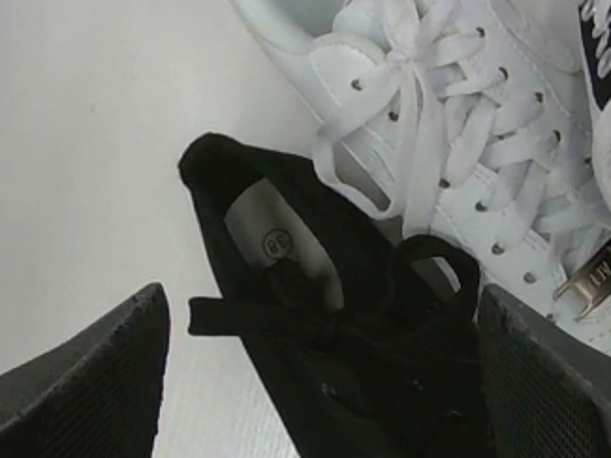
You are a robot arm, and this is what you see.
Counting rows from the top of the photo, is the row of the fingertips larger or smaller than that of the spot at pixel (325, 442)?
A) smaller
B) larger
A) smaller

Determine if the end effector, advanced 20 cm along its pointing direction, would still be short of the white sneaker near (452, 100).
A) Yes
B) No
B) No

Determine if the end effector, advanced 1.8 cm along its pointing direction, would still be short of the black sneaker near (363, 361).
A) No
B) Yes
B) Yes

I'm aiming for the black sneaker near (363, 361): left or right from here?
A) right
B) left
A) right

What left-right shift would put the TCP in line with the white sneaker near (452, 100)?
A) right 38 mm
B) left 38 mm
A) right 38 mm

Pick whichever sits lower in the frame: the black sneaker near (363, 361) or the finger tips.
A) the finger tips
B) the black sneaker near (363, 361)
B) the black sneaker near (363, 361)

